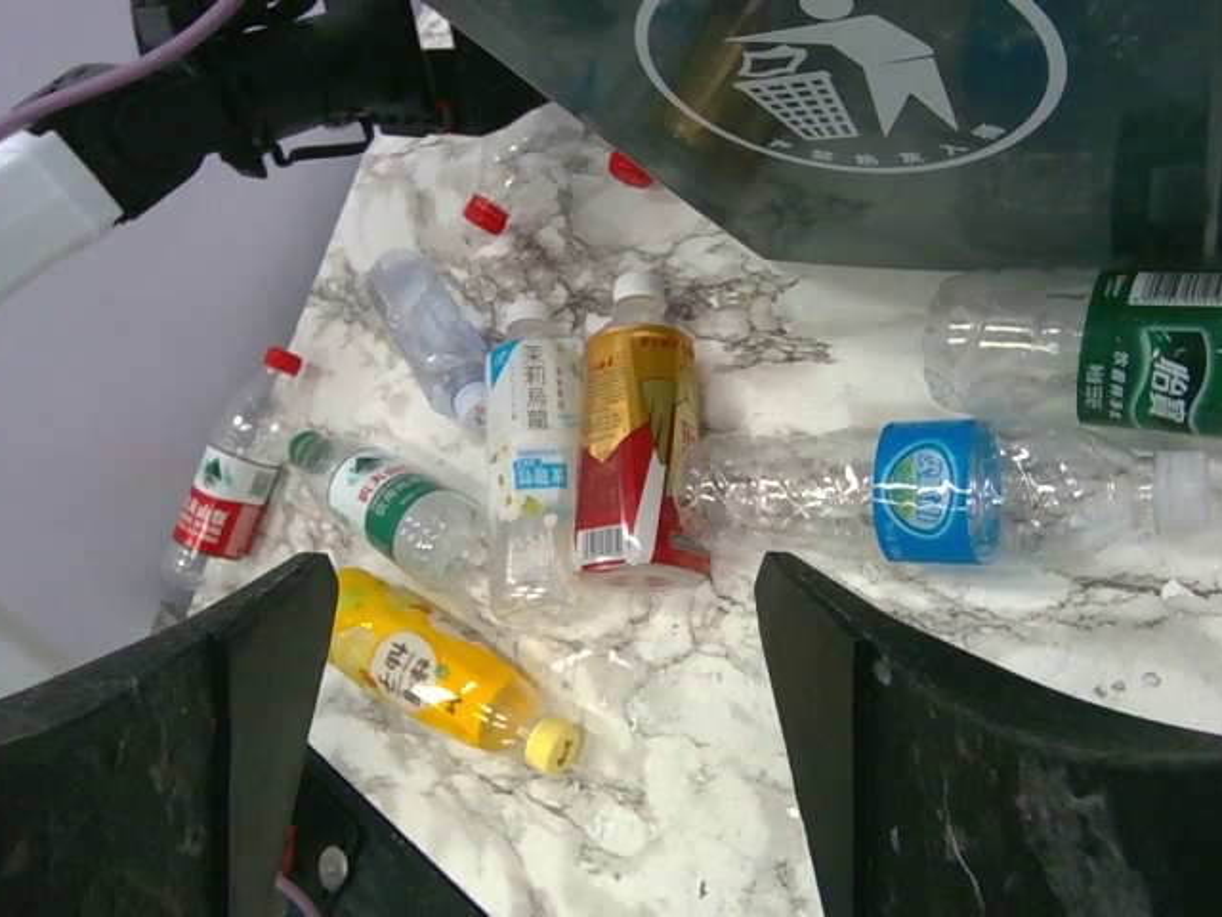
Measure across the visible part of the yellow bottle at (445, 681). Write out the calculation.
Physical span: about 5.7 cm
Endpoints: (422, 719), (475, 637)
Apparent span = sqrt((475 - 422)^2 + (719 - 637)^2) = 98 px
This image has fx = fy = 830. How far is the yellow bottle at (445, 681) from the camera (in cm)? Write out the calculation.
Depth = focal length * physical span / apparent span = 830 * 5.7 / 98 = 48.3 cm
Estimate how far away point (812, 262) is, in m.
0.461
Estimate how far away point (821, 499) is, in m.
0.375
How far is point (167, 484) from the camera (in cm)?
79.7
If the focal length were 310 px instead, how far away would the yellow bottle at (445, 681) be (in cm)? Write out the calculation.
Depth = focal length * physical span / apparent span = 310 * 5.7 / 98 = 18.0 cm
